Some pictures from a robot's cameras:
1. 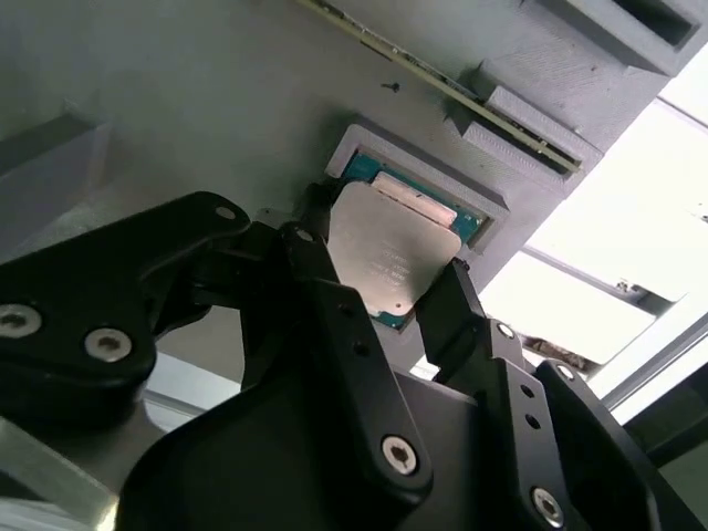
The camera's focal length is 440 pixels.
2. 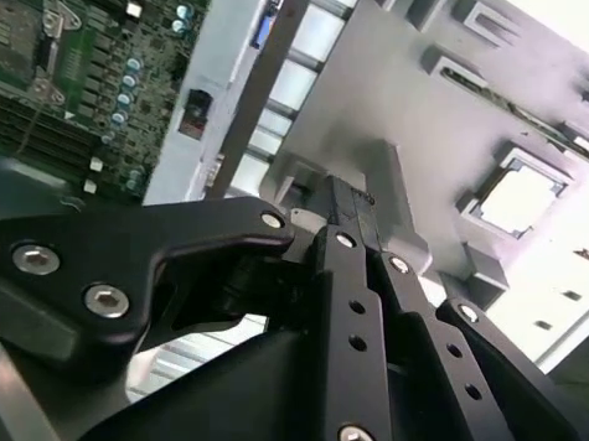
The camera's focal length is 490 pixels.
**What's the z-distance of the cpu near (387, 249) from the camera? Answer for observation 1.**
5.7 inches

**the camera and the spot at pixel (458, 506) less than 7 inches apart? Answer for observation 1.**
yes

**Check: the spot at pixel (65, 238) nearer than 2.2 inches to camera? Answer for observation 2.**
no

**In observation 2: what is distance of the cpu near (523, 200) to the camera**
14.2 inches

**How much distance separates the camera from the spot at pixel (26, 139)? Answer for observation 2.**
14.3 inches

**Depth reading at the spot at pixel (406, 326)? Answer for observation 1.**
6.5 inches

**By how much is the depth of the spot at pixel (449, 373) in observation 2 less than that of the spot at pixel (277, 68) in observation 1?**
1.7 inches

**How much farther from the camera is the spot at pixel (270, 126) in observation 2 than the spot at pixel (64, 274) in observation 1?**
11.8 inches

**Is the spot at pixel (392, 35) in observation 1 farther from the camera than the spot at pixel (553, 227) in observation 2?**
no

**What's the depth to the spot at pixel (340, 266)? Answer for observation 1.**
5.9 inches

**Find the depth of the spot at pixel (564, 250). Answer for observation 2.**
16.0 inches

